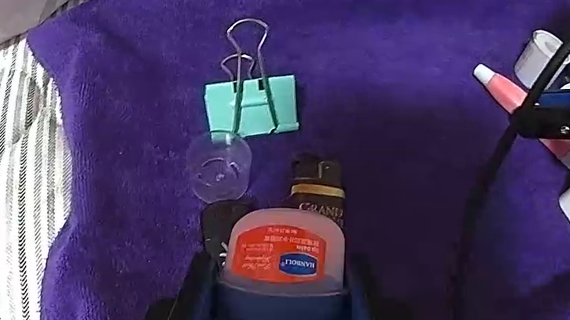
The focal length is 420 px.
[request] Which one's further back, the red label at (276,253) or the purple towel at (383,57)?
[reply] purple towel
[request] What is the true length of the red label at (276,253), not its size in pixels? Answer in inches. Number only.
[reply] 1.0
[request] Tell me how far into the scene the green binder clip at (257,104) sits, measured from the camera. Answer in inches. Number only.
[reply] 7.5
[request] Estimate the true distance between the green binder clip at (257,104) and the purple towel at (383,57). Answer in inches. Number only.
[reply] 3.6
